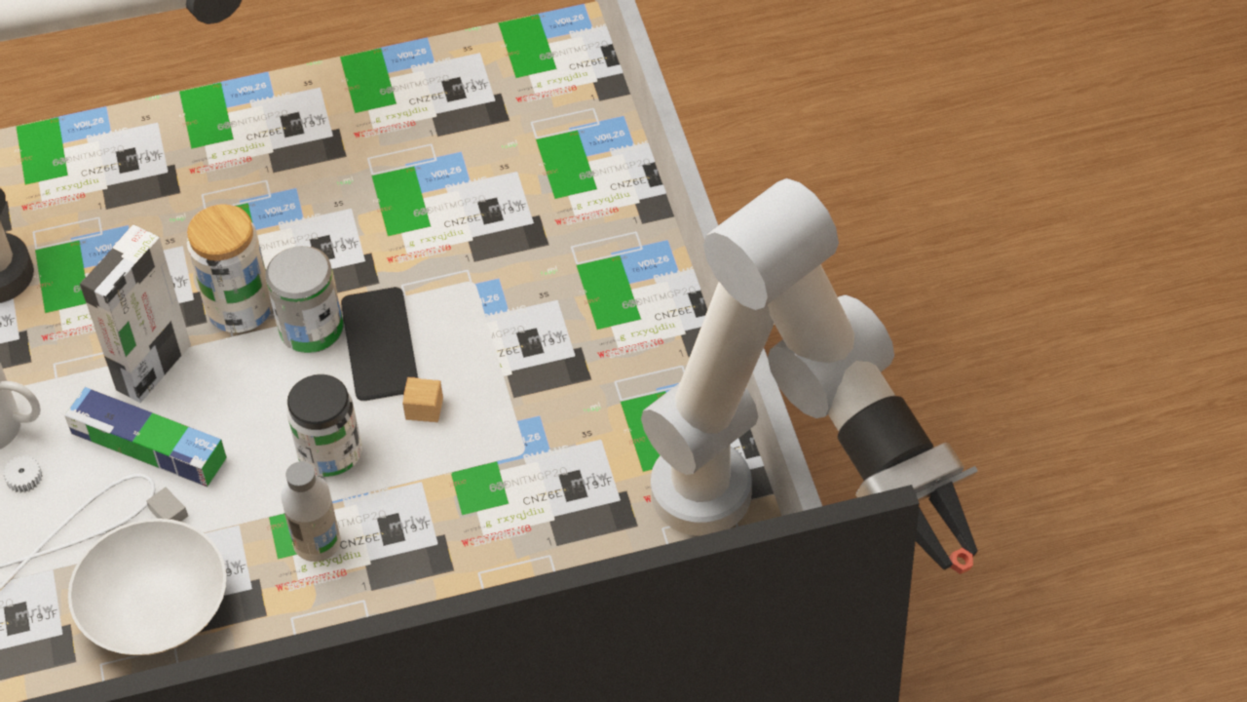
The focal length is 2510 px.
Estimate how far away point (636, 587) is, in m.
2.122
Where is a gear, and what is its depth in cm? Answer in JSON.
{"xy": [22, 474], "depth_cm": 275.0}
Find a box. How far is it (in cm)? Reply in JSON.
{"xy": [135, 313], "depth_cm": 273.1}
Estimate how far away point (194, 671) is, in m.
2.062
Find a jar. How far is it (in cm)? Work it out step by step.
Location: (229, 268)
Edges: (195, 276), (263, 260)
Apparent span = sqrt((263 - 195)^2 + (276 - 260)^2) = 70 px
Actual span ≈ 7.6 cm
Depth = focal length * actual span / apparent span = 2510 * 7.6 / 70 = 272.5 cm
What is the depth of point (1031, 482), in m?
3.541
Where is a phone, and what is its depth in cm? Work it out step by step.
Location: (378, 342)
Edges: (348, 349), (411, 338)
Apparent span = sqrt((411 - 348)^2 + (349 - 338)^2) = 64 px
Actual span ≈ 7.3 cm
Depth = focal length * actual span / apparent span = 2510 * 7.3 / 64 = 286.3 cm
